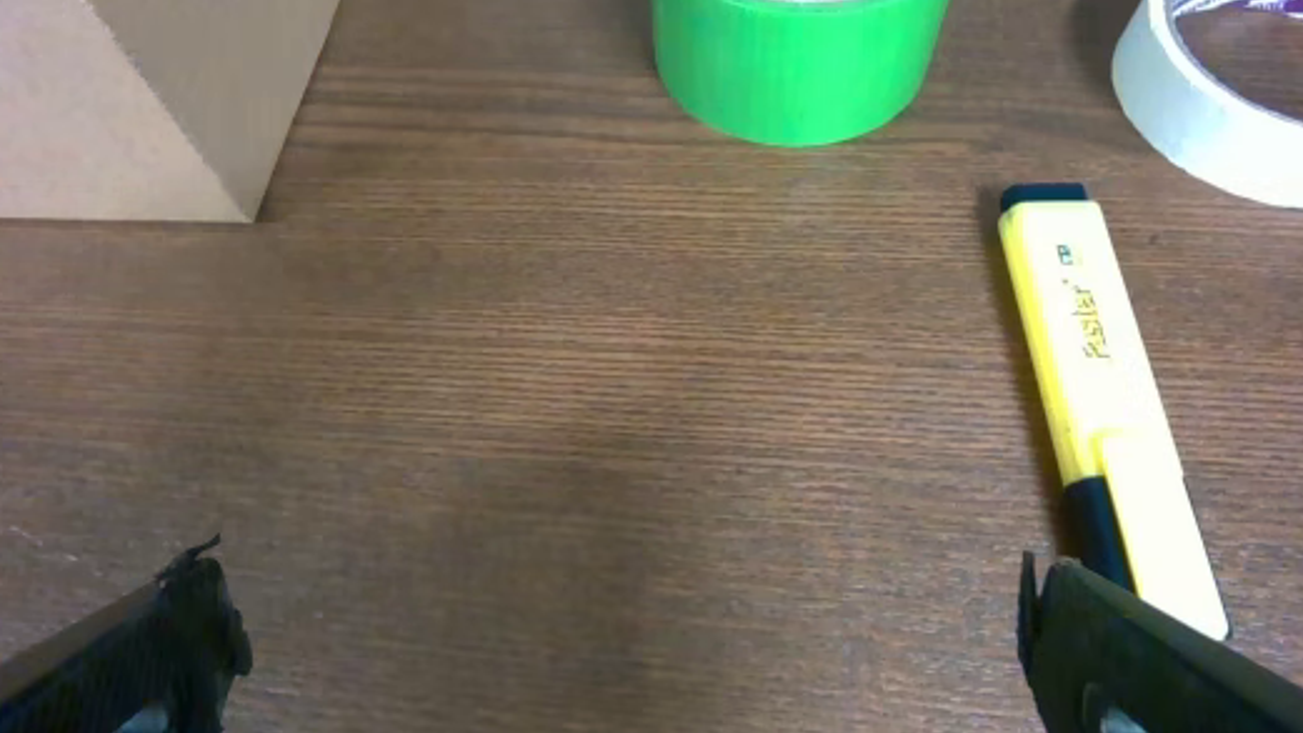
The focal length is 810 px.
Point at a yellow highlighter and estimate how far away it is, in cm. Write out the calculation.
Pixel: (1129, 506)
Edges: (1051, 433), (1159, 401)
Span in pixels = sqrt((1159 - 1051)^2 + (433 - 401)^2) = 113 px
Actual span ≈ 2.5 cm
Depth = focal length * actual span / span in pixels = 810 * 2.5 / 113 = 17.9 cm
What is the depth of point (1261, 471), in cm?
18.8
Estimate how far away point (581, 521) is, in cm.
19.2
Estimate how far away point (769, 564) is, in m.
0.184
